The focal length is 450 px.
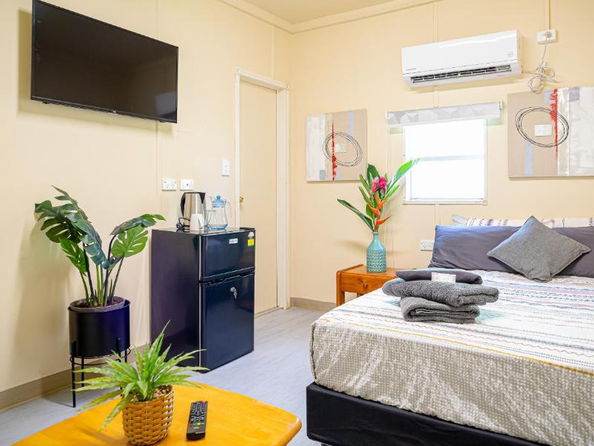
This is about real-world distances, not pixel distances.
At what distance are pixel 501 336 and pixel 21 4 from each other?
303 centimetres

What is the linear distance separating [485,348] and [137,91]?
2695 mm

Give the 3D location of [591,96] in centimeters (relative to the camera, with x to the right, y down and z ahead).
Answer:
(216, -93, 315)

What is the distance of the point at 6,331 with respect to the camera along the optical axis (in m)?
2.62

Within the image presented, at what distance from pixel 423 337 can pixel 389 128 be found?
2729 mm

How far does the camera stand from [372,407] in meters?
1.81

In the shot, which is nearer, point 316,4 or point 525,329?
point 525,329

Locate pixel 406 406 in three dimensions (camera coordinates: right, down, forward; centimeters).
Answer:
(43, 71, 174)

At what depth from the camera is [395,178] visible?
3.88 m

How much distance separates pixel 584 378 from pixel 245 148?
11.1ft

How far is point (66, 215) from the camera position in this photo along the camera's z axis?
8.23 ft

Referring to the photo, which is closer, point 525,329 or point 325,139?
point 525,329

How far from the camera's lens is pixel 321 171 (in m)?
4.48

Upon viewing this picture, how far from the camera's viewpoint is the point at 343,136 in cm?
435

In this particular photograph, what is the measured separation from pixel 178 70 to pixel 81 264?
1.71 m

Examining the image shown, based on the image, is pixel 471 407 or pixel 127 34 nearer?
pixel 471 407

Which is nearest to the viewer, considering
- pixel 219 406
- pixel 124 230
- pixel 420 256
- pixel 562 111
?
pixel 219 406

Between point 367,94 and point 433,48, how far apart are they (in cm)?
78

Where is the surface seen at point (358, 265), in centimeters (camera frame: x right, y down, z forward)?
(57, 39, 417)

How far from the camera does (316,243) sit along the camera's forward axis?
4.59m

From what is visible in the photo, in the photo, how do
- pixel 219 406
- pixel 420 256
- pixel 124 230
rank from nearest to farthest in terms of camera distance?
pixel 219 406 < pixel 124 230 < pixel 420 256

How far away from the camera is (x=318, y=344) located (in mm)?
1990

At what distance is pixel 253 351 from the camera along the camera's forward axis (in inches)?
134
